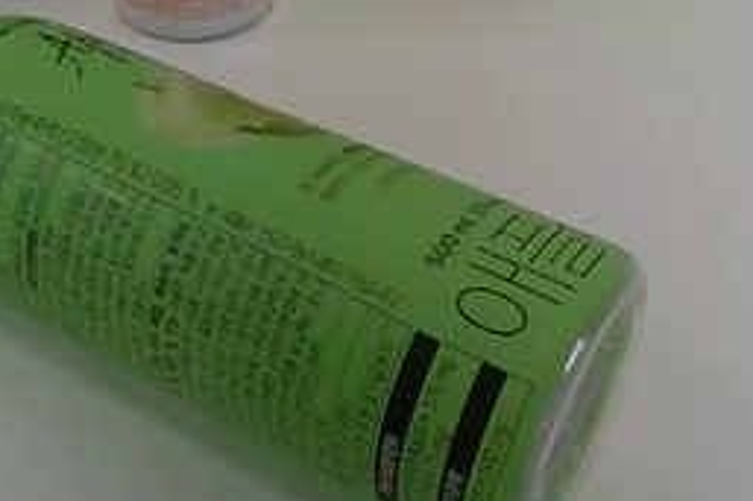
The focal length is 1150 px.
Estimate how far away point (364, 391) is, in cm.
20.3
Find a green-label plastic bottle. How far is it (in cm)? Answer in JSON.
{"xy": [440, 355], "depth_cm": 19.8}
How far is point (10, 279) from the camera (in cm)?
24.1
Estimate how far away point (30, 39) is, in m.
0.253
